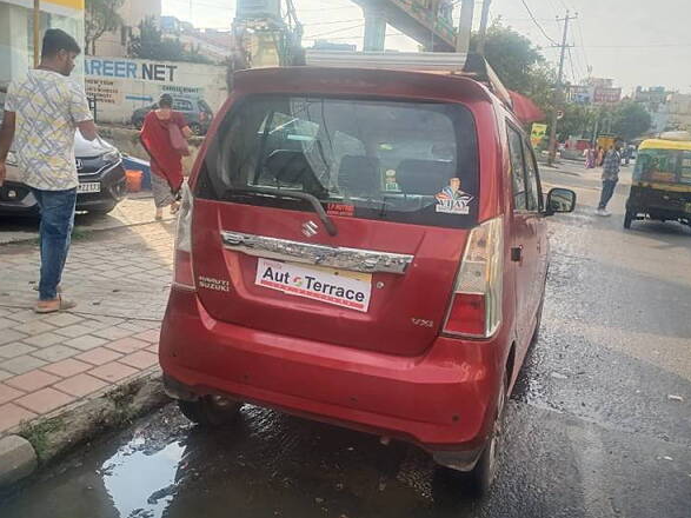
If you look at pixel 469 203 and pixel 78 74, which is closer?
pixel 469 203

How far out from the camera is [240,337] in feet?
8.69

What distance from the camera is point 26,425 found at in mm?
2948

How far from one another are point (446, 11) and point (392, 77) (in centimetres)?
2532

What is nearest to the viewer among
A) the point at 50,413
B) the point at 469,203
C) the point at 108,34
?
the point at 469,203

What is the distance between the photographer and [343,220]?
8.22ft

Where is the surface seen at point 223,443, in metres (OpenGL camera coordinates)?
(-0.63, -0.95, -3.21)

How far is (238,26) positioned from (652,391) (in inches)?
316

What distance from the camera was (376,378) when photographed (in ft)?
7.92

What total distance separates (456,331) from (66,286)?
3946 millimetres

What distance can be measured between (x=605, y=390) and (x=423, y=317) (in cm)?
257

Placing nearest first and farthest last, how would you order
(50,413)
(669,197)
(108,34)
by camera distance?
(50,413) → (669,197) → (108,34)

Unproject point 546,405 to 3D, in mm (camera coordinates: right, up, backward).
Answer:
(1306, -951, -4008)

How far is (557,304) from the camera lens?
666cm

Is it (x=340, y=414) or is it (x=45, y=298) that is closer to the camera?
(x=340, y=414)

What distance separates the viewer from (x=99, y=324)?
440 centimetres

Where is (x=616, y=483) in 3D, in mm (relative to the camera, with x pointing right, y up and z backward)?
(1368, -1133, -3111)

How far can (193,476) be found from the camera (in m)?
2.90

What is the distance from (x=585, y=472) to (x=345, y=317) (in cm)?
167

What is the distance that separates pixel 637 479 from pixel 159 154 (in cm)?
703

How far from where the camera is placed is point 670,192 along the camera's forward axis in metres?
12.8

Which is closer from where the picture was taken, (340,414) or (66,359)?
(340,414)

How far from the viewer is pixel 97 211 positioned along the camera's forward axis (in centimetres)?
803
